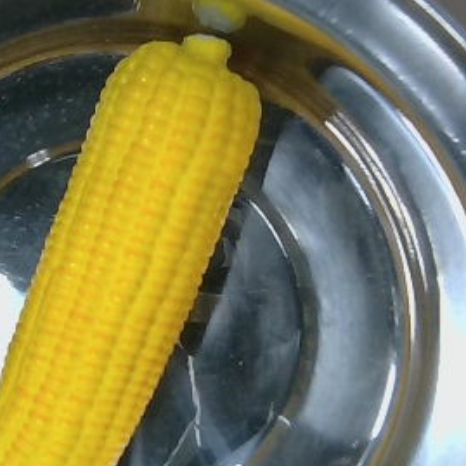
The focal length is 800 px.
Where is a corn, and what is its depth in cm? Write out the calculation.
Position in the image: (155, 181)
Edge pixels: (28, 295), (172, 349)
Size in pixels = √((172 − 28)² + (349 − 295)²) = 154 px
Physical size ≈ 4.7 cm
Distance = focal length × physical size ÷ size in pixels = 800 × 4.7 ÷ 154 = 24.4 cm
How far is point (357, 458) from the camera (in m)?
0.244
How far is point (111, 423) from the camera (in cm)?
24.1
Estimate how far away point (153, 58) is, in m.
0.233
